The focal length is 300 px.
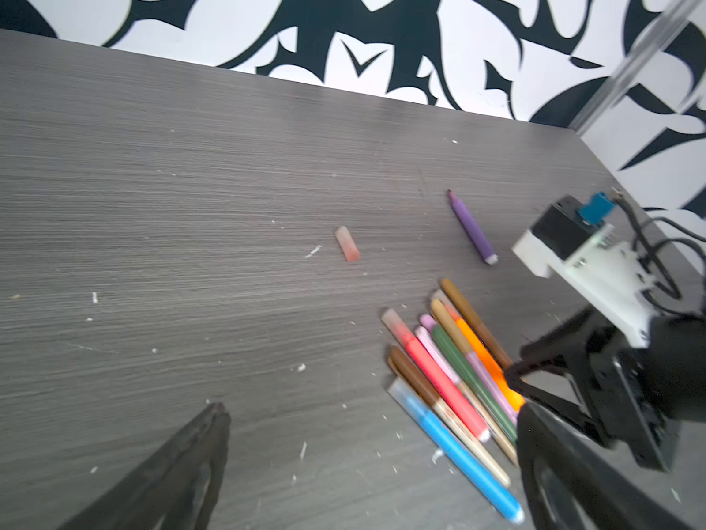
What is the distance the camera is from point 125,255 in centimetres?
28.4

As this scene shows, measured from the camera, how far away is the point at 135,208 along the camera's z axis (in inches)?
12.24

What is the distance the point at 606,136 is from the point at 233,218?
86.6 cm

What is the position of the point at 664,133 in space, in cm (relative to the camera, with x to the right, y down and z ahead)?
(65.4, -25.8, 57.3)

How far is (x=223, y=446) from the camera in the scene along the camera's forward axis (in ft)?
0.321

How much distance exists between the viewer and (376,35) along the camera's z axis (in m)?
0.504

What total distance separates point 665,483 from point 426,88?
2.117 feet

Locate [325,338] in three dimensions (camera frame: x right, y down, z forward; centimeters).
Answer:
(-2.4, 6.4, 28.3)

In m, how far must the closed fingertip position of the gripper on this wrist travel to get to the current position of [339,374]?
0.179

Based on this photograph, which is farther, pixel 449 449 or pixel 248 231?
pixel 248 231

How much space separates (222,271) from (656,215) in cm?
84.0

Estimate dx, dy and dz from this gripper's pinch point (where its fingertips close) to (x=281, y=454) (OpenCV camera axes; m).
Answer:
(-0.058, 0.084, 0.134)

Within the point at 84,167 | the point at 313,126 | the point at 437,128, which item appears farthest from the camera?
the point at 437,128

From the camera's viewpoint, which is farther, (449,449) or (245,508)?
(449,449)

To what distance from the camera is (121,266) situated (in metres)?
0.277

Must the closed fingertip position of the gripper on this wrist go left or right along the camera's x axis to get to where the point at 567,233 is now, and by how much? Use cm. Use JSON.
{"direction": "right", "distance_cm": 14.1}

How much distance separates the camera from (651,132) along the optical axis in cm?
59.3

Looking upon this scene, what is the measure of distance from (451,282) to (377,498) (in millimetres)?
205

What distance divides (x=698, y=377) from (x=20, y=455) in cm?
40.1

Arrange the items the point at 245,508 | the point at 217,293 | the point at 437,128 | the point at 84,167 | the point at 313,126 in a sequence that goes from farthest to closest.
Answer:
1. the point at 437,128
2. the point at 313,126
3. the point at 84,167
4. the point at 217,293
5. the point at 245,508

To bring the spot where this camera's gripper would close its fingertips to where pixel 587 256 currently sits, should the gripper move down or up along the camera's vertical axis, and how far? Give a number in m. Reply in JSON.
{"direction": "up", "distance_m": 0.052}

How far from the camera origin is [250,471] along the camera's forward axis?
0.725ft

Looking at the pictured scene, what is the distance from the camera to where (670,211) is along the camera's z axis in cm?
57.1

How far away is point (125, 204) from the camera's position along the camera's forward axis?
12.27 inches

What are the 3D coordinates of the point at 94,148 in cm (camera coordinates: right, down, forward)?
(-28.5, -12.1, 33.9)

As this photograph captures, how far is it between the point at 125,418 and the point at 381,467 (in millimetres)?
190

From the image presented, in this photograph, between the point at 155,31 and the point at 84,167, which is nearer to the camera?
the point at 84,167
